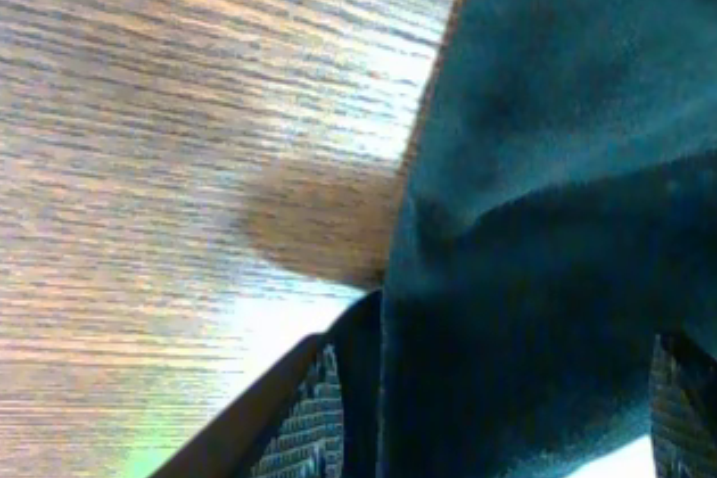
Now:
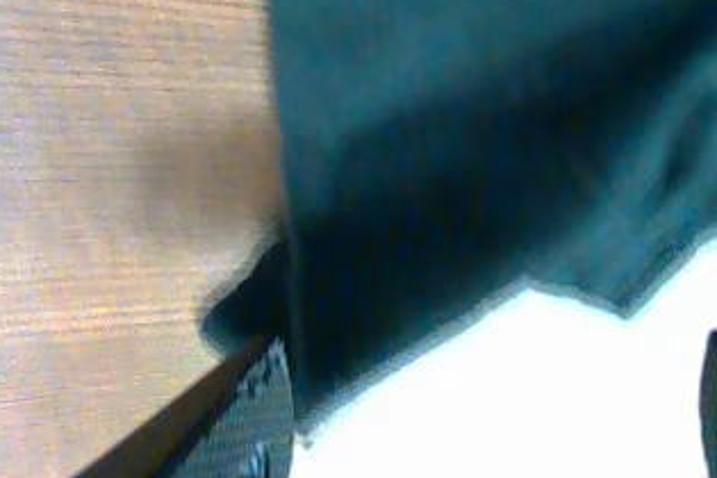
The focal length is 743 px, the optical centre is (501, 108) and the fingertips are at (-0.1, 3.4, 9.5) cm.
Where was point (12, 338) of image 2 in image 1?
[11, 351]
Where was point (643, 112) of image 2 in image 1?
out of view
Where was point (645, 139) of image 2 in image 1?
out of view
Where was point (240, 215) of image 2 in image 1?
[325, 265]
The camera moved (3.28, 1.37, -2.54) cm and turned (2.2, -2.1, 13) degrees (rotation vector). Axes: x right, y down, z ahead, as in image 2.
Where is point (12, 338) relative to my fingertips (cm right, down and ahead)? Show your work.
Match in image 1: (11, 351)
Lens distortion: small
Without the rotation = (11, 351) rotated by (-2.2, 2.1, -13) degrees = (111, 478)
Shift in y = 478 - 338 = 140 px
Pixels from centre = 478 - 108 = 370 px
Depth = (focal length * move down - pixels from centre * move ahead) / shift = (743 * 1.37 - 370 * (-2.54)) / 140 = (1017.91 - (-939.8)) / 140 = 1957.71 / 140 = 14.0 cm
Right of the camera ~ -9.4 cm
Down from the camera ~ 4.4 cm
Offset = (right, down, depth) - fingertips = (-9.4, 4.4, 14.0) - (-0.1, 3.4, 9.5) = (-9.3, 1.0, 4.5) cm
Would closing now pinch that exact spot? no
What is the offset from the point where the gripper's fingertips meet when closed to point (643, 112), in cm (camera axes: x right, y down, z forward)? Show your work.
Match in image 1: out of view, so can't triangulate
Estimated depth ~ 15.4 cm
Right of the camera = (x - centre x) * depth / focal length = (643 - 501) * 15.4 / 743 = 2.9 cm
Down from the camera = (y - centre y) * depth / focal length = (112 - 108) * 15.4 / 743 = 0.1 cm
Offset = (right, down, depth) - fingertips = (2.9, 0.1, 15.4) - (-0.1, 3.4, 9.5) = (3.0, -3.3, 5.9) cm
Would closing now pinch that exact spot? no
